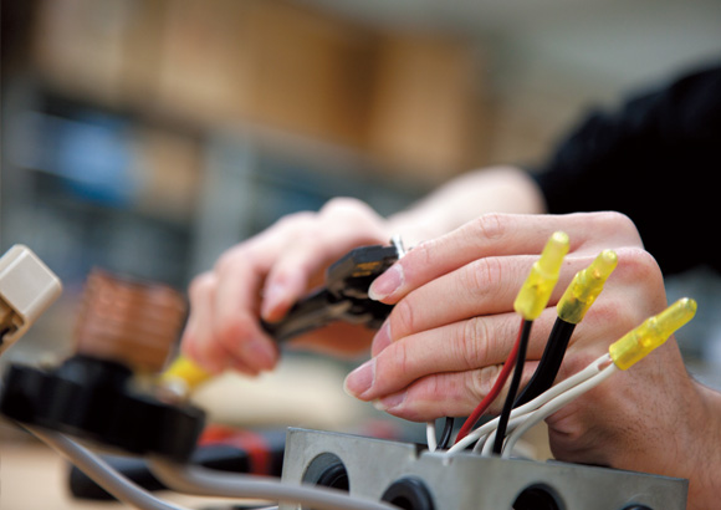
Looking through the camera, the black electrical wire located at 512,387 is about 26 cm away.
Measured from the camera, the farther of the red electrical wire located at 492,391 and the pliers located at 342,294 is the pliers.
